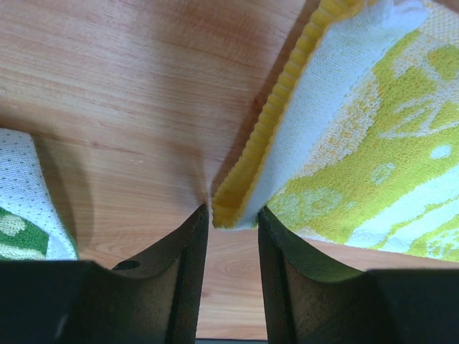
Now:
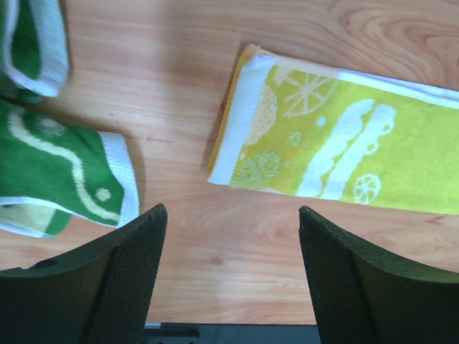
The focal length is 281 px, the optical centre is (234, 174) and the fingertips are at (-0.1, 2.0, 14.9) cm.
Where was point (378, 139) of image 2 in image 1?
out of view
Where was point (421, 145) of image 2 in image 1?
out of view
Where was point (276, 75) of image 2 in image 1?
[403, 54]
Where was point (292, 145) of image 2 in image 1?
[372, 182]
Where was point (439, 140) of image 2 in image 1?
out of view
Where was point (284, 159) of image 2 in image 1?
[348, 199]
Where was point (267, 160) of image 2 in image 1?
[321, 198]
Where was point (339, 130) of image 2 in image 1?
out of view
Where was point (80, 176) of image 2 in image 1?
out of view
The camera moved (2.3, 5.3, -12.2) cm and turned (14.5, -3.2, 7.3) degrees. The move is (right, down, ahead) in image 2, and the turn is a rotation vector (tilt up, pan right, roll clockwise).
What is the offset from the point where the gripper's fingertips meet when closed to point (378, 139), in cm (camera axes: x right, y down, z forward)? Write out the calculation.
In image 1: out of view, so can't triangulate
Depth ≈ 25.4 cm
Right of the camera = (x - centre x) × depth / focal length = (378 - 234) × 25.4 / 281 = 13.0 cm
Down from the camera = (y - centre y) × depth / focal length = (139 - 174) × 25.4 / 281 = -3.2 cm
Offset = (right, down, depth) - fingertips = (13.0, -3.2, 25.4) - (-0.1, 2.0, 14.9) = (13.1, -5.2, 10.5) cm
Would closing now pinch that exact spot? no
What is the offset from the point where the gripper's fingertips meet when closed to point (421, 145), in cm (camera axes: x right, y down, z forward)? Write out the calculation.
In image 1: out of view, so can't triangulate
Depth ≈ 25.9 cm
Right of the camera ≈ 17.5 cm
Down from the camera ≈ -2.6 cm
Offset = (right, down, depth) - fingertips = (17.5, -2.6, 25.9) - (-0.1, 2.0, 14.9) = (17.6, -4.6, 11.0) cm
Would closing now pinch that exact spot? no
